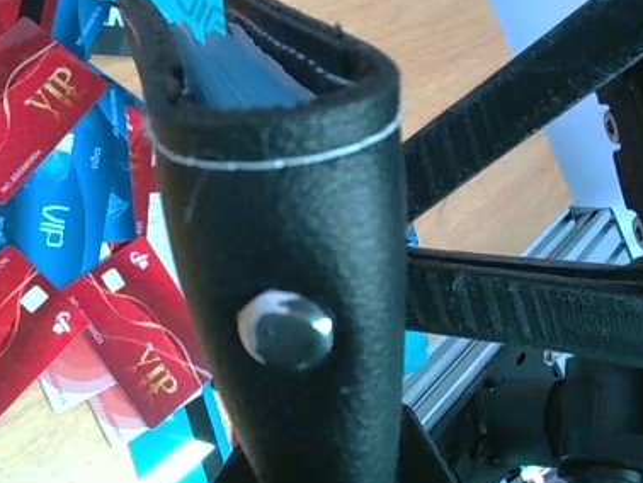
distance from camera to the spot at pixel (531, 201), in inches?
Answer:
Roughly 24 in.
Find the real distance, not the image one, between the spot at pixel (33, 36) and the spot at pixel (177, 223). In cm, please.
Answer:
Roughly 33 cm.
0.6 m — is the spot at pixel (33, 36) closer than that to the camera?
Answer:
Yes.
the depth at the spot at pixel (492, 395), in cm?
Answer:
Roughly 50 cm.
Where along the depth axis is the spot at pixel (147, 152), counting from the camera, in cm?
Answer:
Roughly 36 cm.
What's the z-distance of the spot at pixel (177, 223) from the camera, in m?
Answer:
Roughly 0.05 m.
